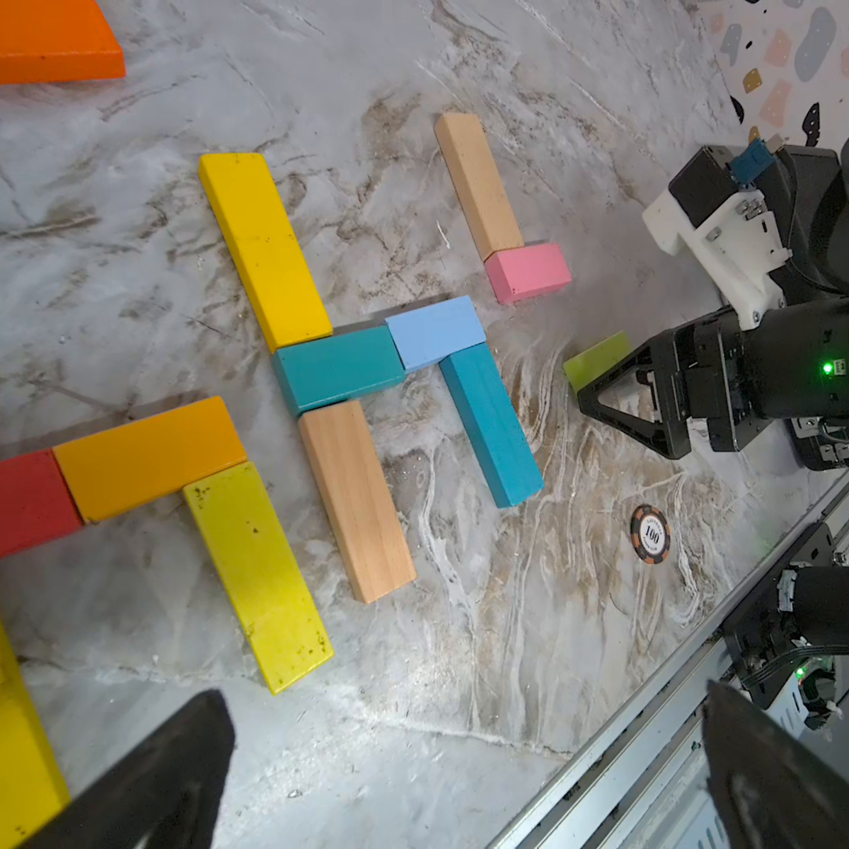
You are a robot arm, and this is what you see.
> how far forward must the claw go to be level with the yellow bar at [230, 502]
No need to be exact.
11 cm
> left/right distance from the fingertips to the yellow bar at [230, 502]
No need to be exact.
left 10 cm
